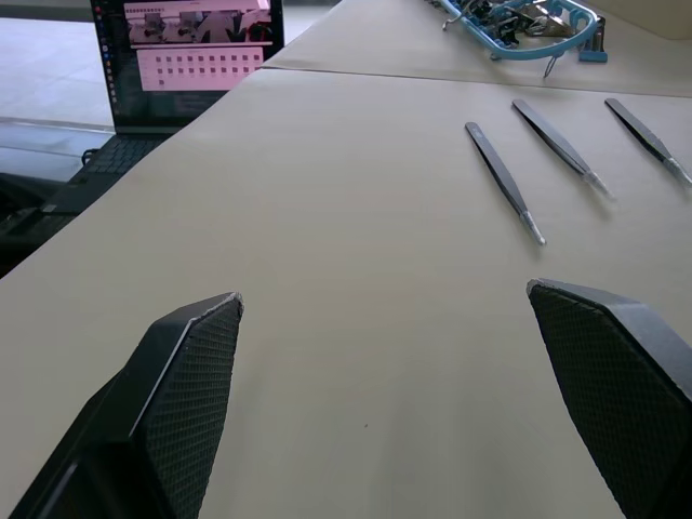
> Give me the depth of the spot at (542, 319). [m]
0.096
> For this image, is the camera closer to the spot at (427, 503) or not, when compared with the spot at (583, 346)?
no
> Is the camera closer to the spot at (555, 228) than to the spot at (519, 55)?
yes
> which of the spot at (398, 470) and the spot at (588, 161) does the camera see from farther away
spot at (588, 161)
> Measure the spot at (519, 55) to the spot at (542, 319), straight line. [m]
0.315
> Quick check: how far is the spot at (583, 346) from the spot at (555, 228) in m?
0.138
